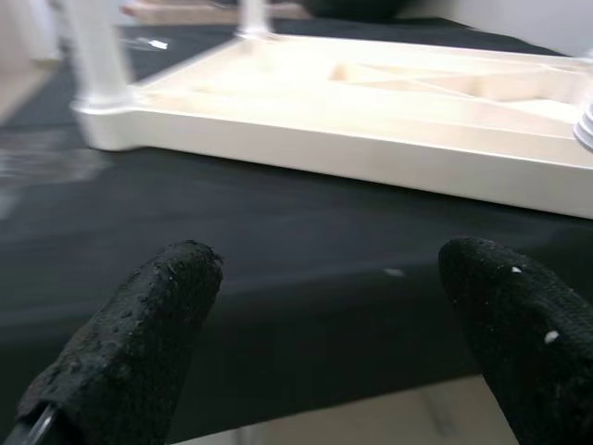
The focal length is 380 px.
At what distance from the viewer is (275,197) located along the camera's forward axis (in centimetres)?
25.1

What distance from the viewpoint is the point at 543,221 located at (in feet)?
0.770

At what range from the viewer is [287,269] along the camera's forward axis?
202mm

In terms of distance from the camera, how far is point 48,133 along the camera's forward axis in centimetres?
32.3

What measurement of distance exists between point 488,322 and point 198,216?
187 mm

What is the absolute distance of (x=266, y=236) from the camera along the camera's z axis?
221mm

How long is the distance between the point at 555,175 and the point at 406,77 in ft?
0.672

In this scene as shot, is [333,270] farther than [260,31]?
No

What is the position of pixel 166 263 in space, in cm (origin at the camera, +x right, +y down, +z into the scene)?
(-2.8, 0.9, 7.9)

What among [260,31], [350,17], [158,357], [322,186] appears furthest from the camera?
[350,17]

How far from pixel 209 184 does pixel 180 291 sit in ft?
0.638

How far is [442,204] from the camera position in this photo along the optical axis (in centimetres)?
24.7

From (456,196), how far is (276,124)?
0.437ft

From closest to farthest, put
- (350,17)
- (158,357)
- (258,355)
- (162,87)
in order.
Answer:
(158,357), (258,355), (162,87), (350,17)

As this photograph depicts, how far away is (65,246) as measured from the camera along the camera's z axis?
209 mm

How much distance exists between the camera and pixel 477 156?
0.233 m

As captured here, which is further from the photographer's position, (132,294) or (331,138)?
(331,138)

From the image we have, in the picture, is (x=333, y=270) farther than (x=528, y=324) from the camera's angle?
Yes

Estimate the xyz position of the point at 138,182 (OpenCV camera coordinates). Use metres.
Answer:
(-0.112, -0.028, 0.263)

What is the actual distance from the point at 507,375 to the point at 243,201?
196mm

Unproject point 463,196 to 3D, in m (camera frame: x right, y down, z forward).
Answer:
(0.110, -0.018, 0.252)

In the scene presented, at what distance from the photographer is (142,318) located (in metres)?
0.063

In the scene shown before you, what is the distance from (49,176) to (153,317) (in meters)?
0.256
